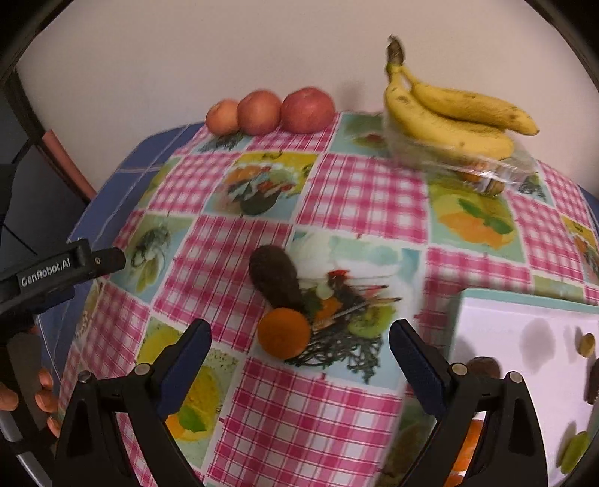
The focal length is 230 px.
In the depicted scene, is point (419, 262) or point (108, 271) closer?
point (108, 271)

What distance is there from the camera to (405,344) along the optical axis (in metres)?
0.089

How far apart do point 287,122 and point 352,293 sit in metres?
0.253

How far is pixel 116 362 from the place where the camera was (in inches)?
7.09

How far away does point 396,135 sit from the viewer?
0.188 m

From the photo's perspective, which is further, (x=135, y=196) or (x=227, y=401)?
(x=135, y=196)

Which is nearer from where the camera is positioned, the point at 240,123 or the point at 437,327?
the point at 437,327

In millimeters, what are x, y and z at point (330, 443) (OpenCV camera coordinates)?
(23, 133, 123)

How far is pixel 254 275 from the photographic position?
17.3cm

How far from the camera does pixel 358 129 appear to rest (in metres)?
0.291

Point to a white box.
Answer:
[524, 337]

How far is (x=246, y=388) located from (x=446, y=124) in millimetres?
299

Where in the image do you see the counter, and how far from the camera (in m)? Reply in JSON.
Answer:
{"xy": [337, 412], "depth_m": 0.135}

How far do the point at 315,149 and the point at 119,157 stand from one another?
803mm

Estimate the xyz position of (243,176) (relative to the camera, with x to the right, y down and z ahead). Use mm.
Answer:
(-68, -102, 270)

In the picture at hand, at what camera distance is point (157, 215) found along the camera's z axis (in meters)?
0.278

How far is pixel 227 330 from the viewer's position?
0.598 feet

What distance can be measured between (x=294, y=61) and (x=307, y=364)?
41.7 cm

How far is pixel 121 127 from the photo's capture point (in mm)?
480

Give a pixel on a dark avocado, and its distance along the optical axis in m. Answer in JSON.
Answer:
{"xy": [275, 277], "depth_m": 0.167}

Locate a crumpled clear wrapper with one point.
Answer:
(502, 172)
